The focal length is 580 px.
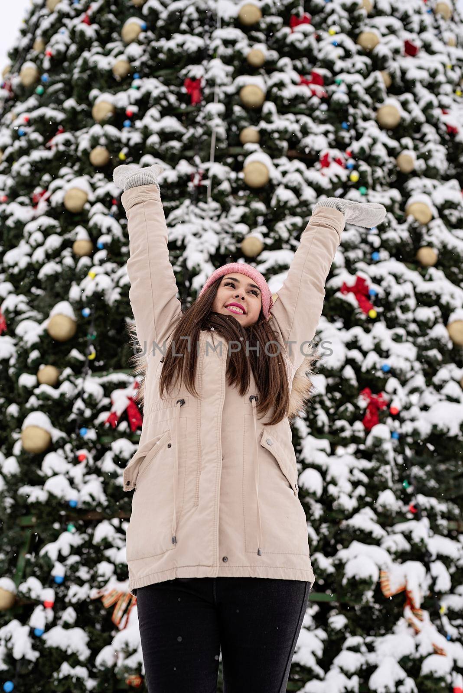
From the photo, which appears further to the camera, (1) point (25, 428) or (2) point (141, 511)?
(1) point (25, 428)

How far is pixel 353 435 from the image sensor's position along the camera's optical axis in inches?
118

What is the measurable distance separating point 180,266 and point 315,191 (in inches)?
38.5

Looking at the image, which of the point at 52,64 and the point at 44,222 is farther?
the point at 52,64

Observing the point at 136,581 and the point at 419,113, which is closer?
the point at 136,581

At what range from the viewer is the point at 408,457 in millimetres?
3029

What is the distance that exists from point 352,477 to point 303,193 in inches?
66.1

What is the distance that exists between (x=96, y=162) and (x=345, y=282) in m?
1.74

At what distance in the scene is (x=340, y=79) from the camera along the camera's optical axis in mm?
3863

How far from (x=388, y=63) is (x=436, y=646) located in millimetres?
3600

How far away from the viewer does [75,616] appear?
8.82 feet

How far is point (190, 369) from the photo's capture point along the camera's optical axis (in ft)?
4.73

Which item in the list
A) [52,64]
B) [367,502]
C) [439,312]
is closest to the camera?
[367,502]

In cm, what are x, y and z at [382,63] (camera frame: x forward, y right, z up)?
(402, 104, 196)

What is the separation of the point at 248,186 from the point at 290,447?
2.35 meters

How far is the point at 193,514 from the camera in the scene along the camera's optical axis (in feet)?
4.15

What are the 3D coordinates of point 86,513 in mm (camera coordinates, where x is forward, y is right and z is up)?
(2947, -731, -847)

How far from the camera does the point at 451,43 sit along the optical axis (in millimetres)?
4422

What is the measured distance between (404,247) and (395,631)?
2.14 m

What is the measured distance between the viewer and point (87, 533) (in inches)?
113

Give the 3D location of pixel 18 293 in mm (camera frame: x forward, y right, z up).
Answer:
(3625, -1322, 327)

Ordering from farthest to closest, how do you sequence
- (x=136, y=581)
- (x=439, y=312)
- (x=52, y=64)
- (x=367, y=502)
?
(x=52, y=64) > (x=439, y=312) > (x=367, y=502) > (x=136, y=581)

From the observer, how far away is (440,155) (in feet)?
12.6
